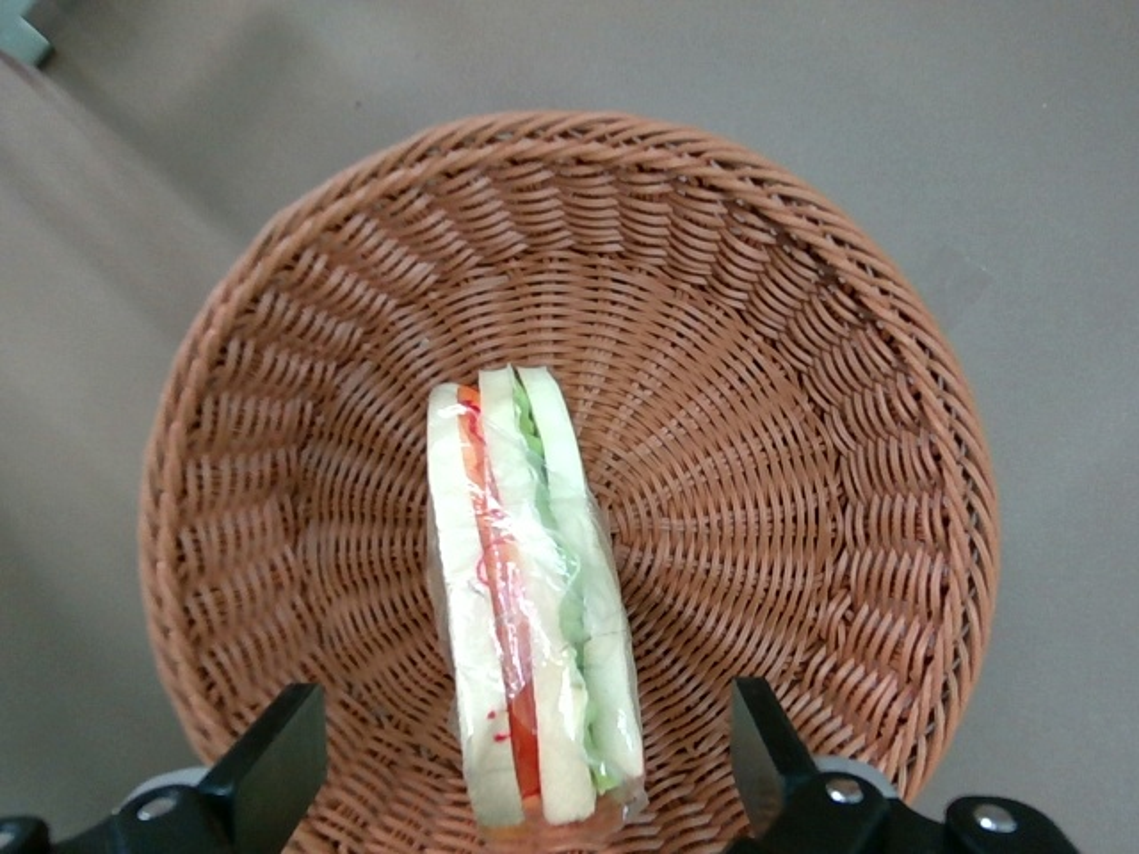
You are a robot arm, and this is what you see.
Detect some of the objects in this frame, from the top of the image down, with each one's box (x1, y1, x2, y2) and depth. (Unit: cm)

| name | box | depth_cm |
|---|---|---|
| brown wicker basket | [141, 112, 998, 852] | 27.1 |
| wrapped sandwich | [427, 368, 644, 845] | 19.4 |

